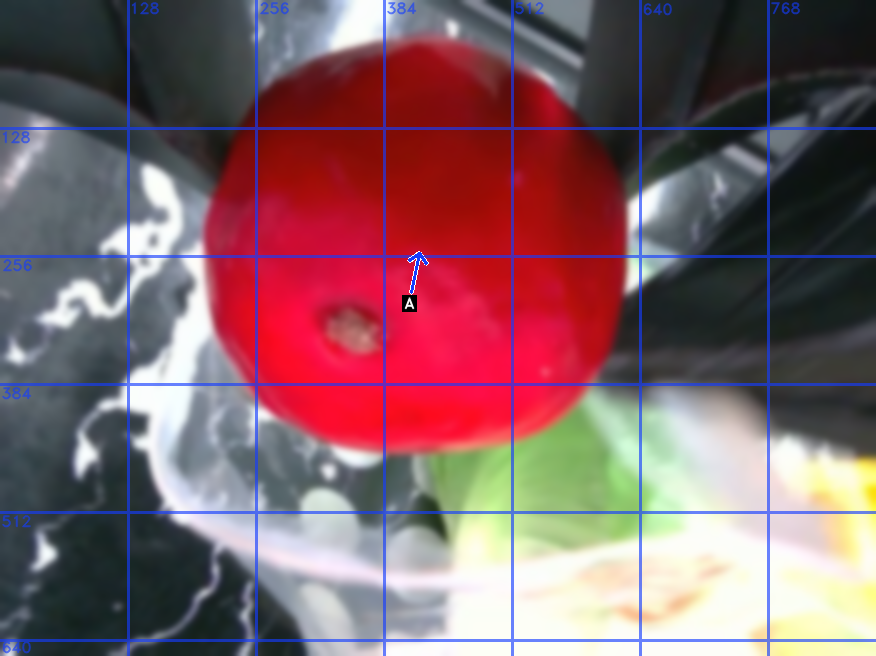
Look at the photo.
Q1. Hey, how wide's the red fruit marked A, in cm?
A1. roughly 7 centimetres

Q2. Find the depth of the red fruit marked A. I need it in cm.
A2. roughly 8 centimetres

